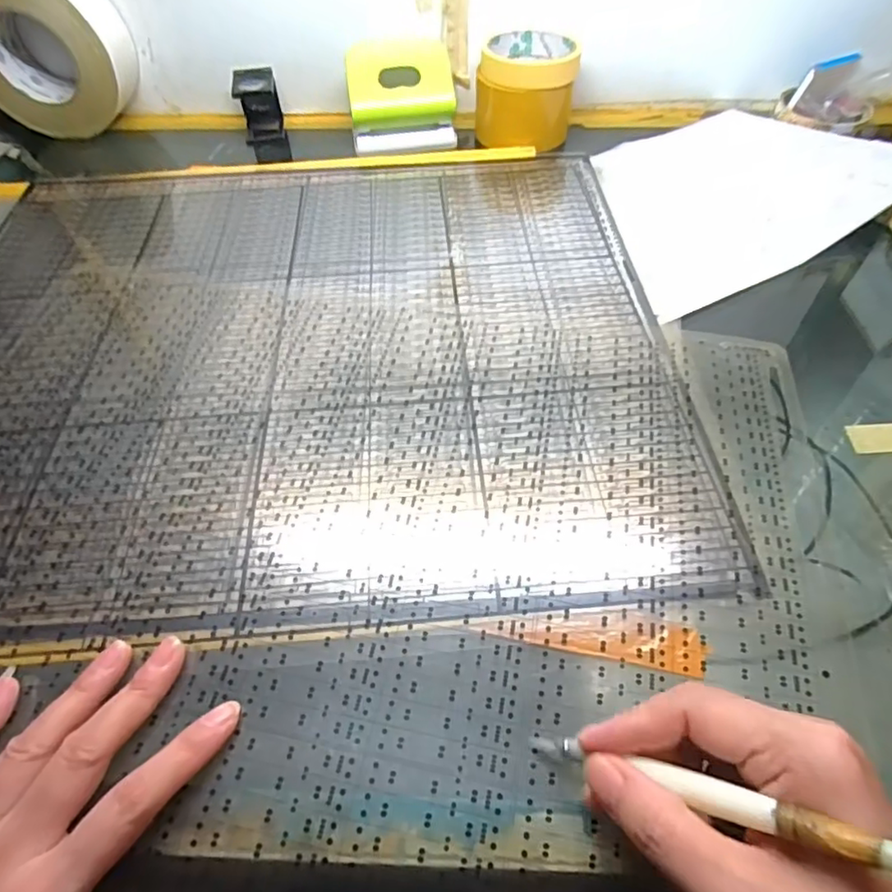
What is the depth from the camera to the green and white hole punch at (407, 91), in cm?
54.5
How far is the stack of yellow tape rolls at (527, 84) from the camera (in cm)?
54.8
